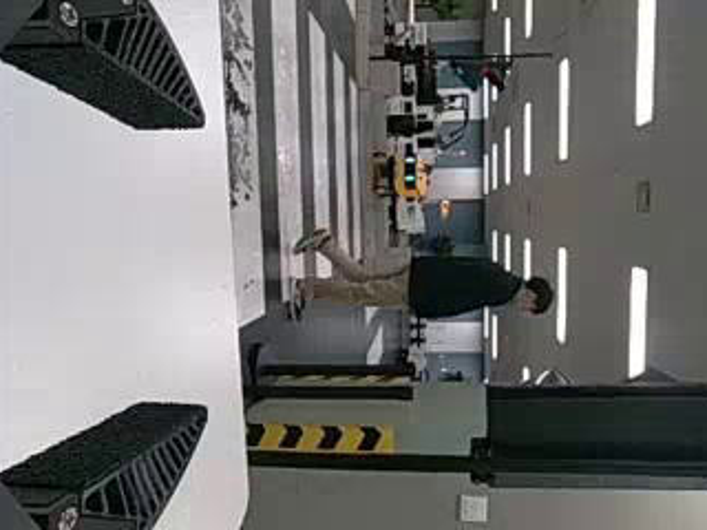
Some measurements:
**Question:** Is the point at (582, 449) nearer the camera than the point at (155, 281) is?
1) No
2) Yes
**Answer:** 1

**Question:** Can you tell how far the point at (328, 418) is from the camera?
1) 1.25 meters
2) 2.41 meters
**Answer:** 2

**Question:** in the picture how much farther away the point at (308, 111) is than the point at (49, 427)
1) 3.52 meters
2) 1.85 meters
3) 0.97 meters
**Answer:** 1

